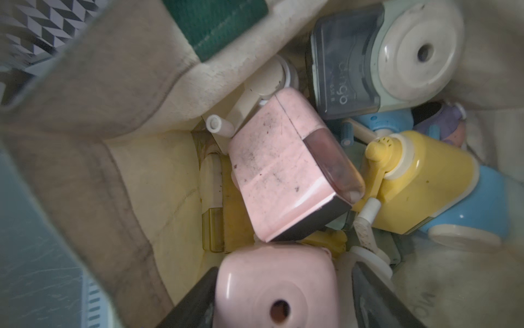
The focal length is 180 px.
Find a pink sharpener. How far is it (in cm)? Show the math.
Position in the image: (272, 286)
Endpoints: (216, 285), (336, 285)
Apparent size = 336 - 216 = 120 px
Actual size ≈ 5.3 cm
Distance from the camera = focal length * actual size / apparent size = 180 * 5.3 / 120 = 8.0 cm
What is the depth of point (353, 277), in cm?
8.9
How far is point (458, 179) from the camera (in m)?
0.14
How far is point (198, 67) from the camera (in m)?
0.09
